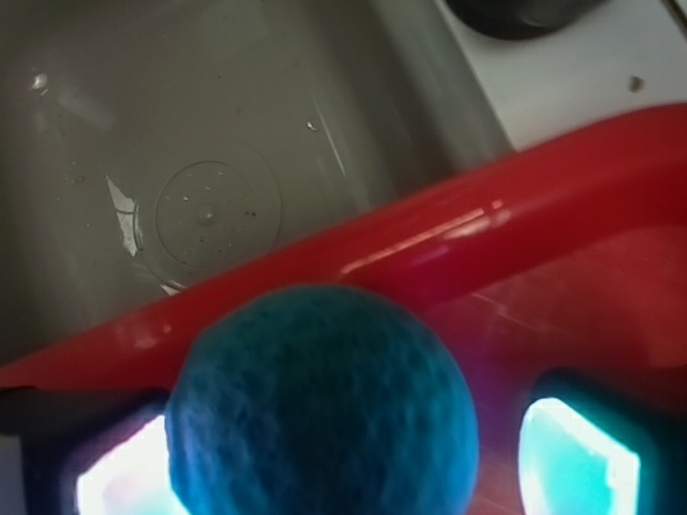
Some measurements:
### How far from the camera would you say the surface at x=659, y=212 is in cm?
8.1 centimeters

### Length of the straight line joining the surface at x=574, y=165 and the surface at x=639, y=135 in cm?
1.3 centimeters

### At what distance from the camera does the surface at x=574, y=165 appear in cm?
7.2 centimeters

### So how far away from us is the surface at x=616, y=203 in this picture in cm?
7.7 centimeters

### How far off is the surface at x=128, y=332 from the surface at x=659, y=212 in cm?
10.7 centimeters

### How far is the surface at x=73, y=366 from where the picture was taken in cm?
7.7 centimeters

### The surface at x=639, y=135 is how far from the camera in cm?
7.2 centimeters

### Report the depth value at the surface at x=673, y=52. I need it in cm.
8.9 centimeters

